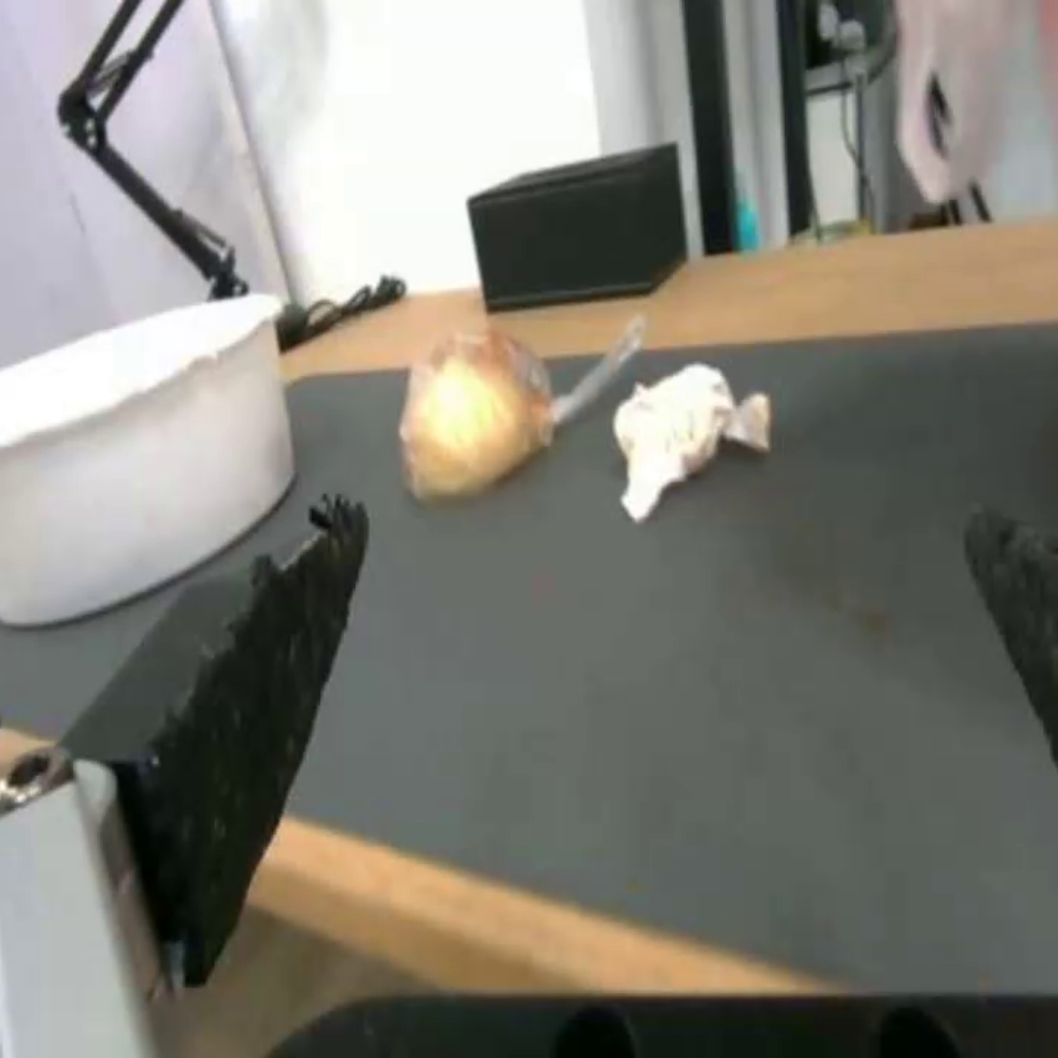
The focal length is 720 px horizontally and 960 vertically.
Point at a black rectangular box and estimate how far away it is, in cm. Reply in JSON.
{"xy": [589, 229], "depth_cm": 71.4}
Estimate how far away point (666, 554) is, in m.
0.345
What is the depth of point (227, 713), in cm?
8.2
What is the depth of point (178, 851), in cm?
7.3
